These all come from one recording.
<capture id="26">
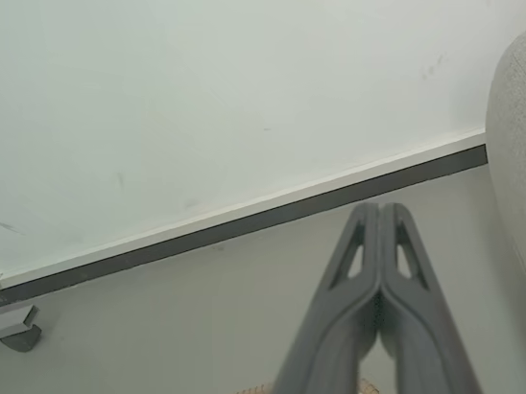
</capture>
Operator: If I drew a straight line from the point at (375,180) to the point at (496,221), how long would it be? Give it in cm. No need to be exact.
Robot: 23
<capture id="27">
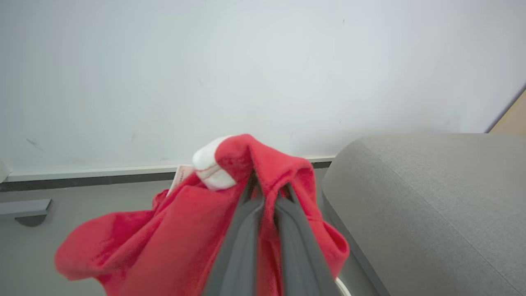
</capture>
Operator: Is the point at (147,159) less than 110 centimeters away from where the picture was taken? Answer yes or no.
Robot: Yes.
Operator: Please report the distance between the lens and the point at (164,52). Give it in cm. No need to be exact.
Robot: 51
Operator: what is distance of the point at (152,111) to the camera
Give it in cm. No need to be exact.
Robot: 59
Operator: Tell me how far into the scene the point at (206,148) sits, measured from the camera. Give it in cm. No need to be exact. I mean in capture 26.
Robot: 84
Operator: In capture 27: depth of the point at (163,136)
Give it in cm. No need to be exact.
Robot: 65
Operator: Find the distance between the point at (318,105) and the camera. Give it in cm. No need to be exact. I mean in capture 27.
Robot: 76
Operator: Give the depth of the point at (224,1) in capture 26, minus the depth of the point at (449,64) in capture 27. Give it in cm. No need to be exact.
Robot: -14
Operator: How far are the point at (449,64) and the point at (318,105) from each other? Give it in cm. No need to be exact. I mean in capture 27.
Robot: 63
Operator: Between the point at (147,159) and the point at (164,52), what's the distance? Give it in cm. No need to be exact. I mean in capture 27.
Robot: 36
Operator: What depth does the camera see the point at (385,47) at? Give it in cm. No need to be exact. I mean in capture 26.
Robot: 68
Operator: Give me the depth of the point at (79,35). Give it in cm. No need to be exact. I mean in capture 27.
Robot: 43
